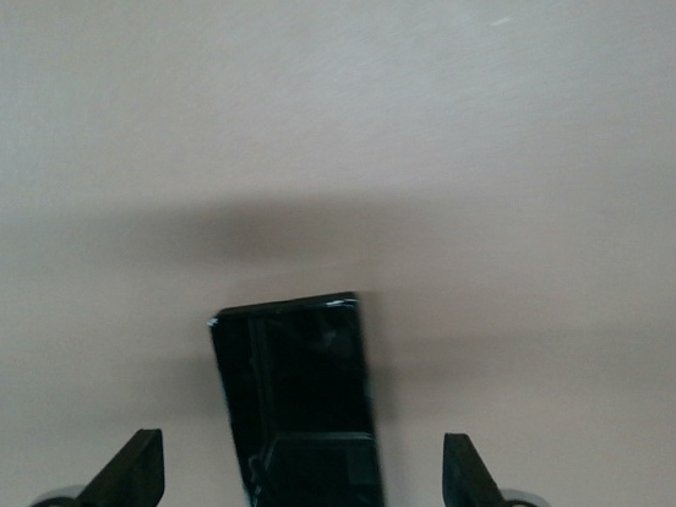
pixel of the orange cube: Orange cube not found
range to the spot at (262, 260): 22 cm
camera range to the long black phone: 23 cm
